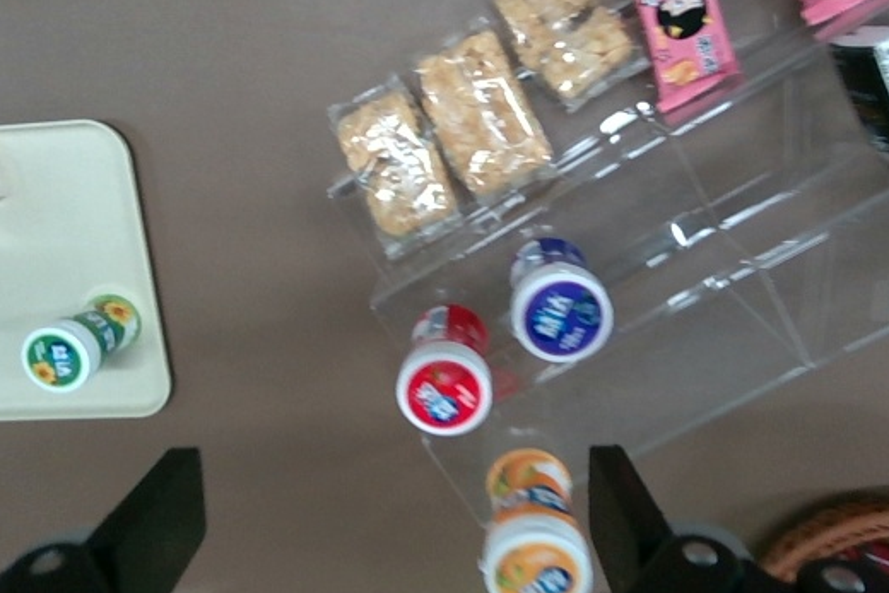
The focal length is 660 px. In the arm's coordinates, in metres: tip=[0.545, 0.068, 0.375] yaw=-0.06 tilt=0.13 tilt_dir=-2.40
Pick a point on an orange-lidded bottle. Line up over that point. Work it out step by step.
Orange-lidded bottle: at (537, 556)
Where the gripper would land: (474, 196)
Gap right in the image ≈ 0.039 m
Gap up in the image ≈ -0.156 m
Image right, in the arm's axes = (cos(yaw), sin(yaw)) = (cos(-0.06), sin(-0.06)) = (0.998, -0.060)
Image up, in the arm's axes = (-sin(yaw), cos(yaw)) = (0.060, 0.998)
Move = gap right × image right + gap up × image up = 0.039 × (0.998, -0.060) + (-0.156) × (0.060, 0.998) = (0.030, -0.158) m
Target = tip + move = (0.545, 0.068) + (0.030, -0.158) = (0.575, -0.090) m
Distance to move = √(0.030² + (-0.158)²) = 0.161 m
Lined up already (within 0.02 m)? 0.161 ≥ 0.02, so no
